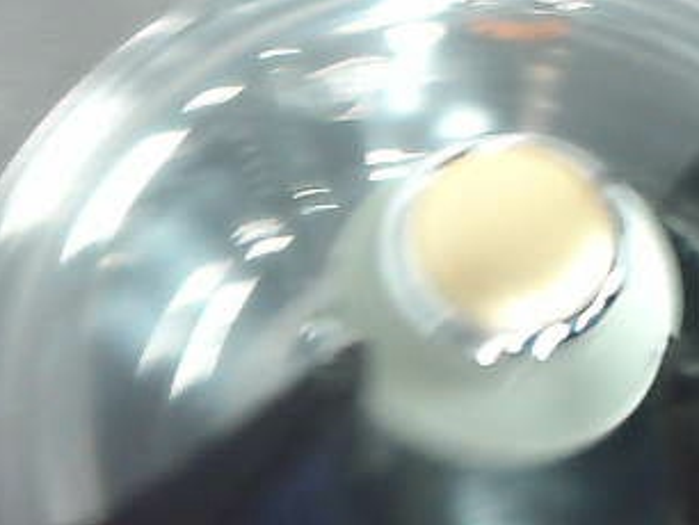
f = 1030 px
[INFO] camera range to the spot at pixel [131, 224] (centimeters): 28.7
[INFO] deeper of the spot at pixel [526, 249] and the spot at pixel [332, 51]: spot at pixel [332, 51]
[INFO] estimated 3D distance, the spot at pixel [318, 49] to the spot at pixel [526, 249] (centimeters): 12.3
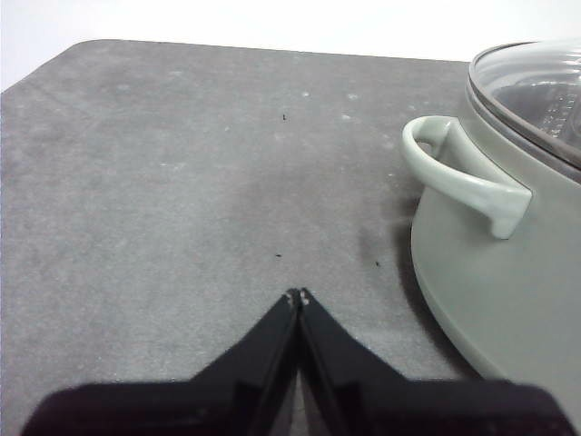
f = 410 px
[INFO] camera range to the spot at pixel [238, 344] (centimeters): 9.3
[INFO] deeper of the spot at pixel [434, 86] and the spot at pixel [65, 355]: spot at pixel [434, 86]
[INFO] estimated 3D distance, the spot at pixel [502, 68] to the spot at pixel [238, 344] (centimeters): 25.9
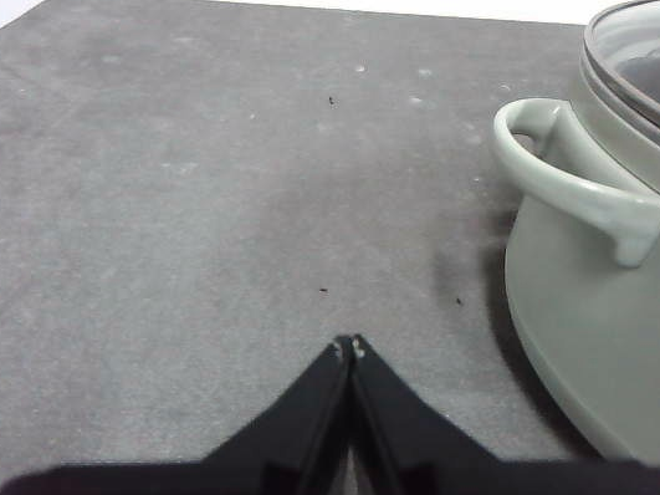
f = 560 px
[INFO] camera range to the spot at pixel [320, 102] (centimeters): 49.5
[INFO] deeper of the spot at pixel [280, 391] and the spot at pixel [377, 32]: spot at pixel [377, 32]
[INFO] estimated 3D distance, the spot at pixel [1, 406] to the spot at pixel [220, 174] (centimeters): 20.0
